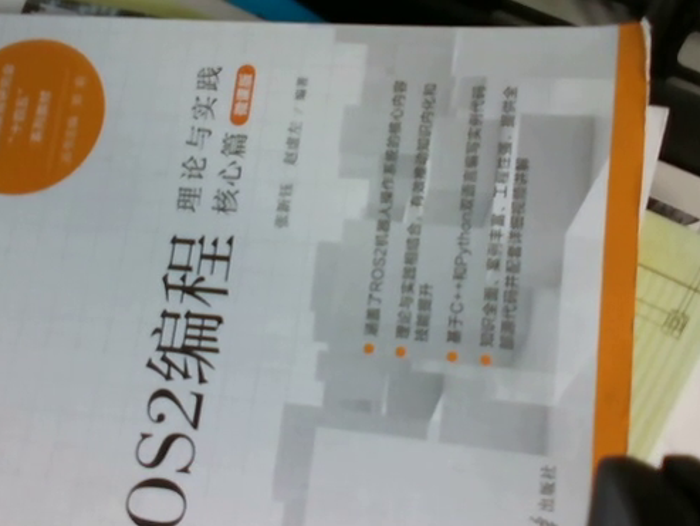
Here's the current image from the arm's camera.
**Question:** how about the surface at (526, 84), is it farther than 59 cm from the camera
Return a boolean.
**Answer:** false

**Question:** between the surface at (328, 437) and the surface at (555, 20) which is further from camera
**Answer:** the surface at (555, 20)

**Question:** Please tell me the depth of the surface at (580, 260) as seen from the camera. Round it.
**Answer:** roughly 23 cm

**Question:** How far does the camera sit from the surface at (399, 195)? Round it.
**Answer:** roughly 24 cm

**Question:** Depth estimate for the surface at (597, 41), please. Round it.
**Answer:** roughly 25 cm

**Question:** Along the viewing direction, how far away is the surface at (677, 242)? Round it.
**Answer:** roughly 26 cm

